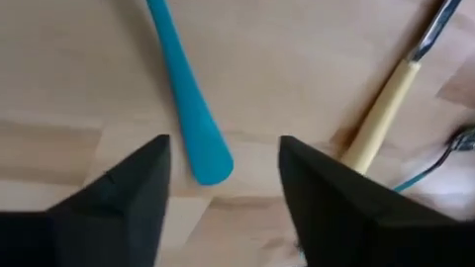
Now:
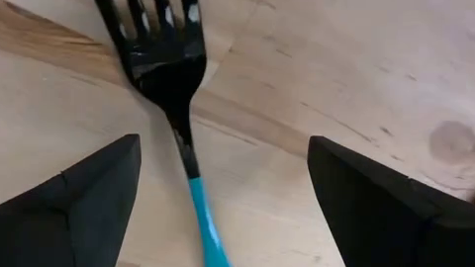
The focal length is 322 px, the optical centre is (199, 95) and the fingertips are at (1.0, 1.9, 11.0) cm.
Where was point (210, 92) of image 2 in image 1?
out of view
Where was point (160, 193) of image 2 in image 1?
[103, 8]
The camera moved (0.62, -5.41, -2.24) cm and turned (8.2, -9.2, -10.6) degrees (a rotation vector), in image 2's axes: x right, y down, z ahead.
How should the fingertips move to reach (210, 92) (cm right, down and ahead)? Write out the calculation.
In image 1: out of view, so can't triangulate
Depth by eye ≈ 10.8 cm
Right of the camera = (x - centre x) · depth / focal length = (210 - 199) · 10.8 / 322 = 0.4 cm
Down from the camera = (y - centre y) · depth / focal length = (92 - 95) · 10.8 / 322 = -0.1 cm
Offset = (right, down, depth) - fingertips = (0.4, -0.1, 10.8) - (1.0, 1.9, 11.0) = (-0.6, -2.0, -0.2) cm
Between the fingers? no
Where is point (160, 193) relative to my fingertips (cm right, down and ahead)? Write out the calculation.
In image 1: (103, 8)
Lens distortion: small
With the camera's turn undone = (103, 8) rotated by (-8.2, 9.2, 10.6) degrees = (171, 47)
Shift in y = 47 - 193 = -146 px
Pixels from centre = 47 - 95 = -48 px
Depth = (focal length · move down - pixels from centre · move ahead) / shift = (322 · (-5.41) - (-48) · (-2.24)) / (-146) = (-1742.02 - 107.52) / (-146) = -1849.54 / (-146) = 12.7 cm
Right of the camera = (x - centre x) · depth / focal length = (160 - 199) · 12.7 / 322 = -1.5 cm
Down from the camera = (y - centre y) · depth / focal length = (193 - 95) · 12.7 / 322 = 3.9 cm
Offset = (right, down, depth) - fingertips = (-1.5, 3.9, 12.7) - (1.0, 1.9, 11.0) = (-2.5, 2.0, 1.7) cm
Between the fingers? no
